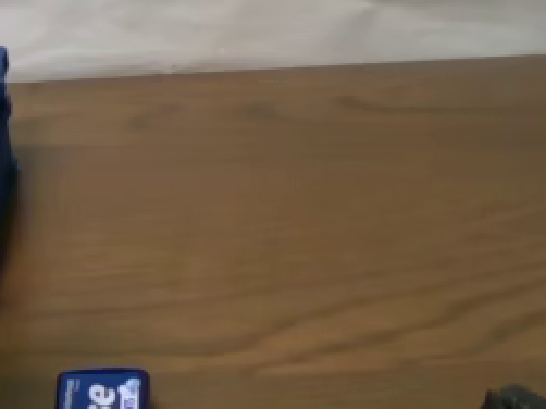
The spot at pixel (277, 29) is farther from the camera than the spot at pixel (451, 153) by 3.8 inches.
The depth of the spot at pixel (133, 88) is 23.2 inches.
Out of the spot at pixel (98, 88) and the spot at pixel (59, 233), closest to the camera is the spot at pixel (59, 233).
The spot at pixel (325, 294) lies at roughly 15.1 inches from the camera.
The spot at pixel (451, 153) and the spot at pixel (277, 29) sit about 7.5 inches from each other.
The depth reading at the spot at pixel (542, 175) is 19.6 inches.
